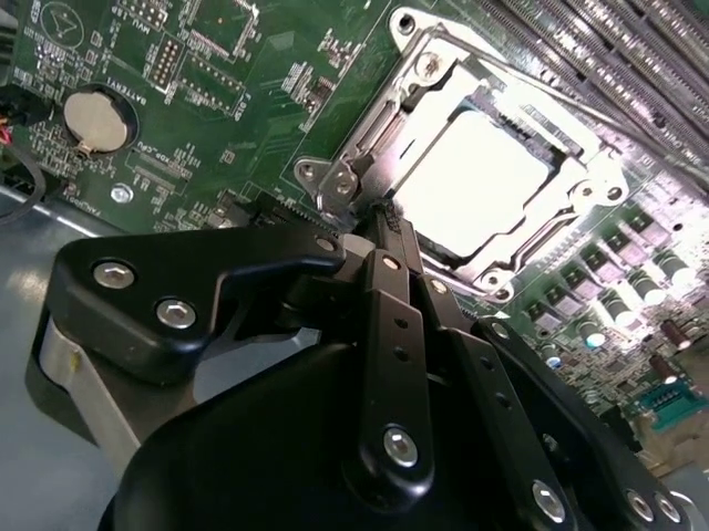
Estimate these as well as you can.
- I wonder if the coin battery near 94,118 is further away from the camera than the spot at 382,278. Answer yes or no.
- yes
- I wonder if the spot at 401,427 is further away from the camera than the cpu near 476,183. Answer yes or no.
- no
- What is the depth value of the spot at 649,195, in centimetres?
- about 15.7 cm
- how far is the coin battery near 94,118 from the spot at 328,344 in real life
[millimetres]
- about 113 mm
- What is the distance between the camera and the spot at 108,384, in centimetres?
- about 6.9 cm
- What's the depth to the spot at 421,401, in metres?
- about 0.076 m
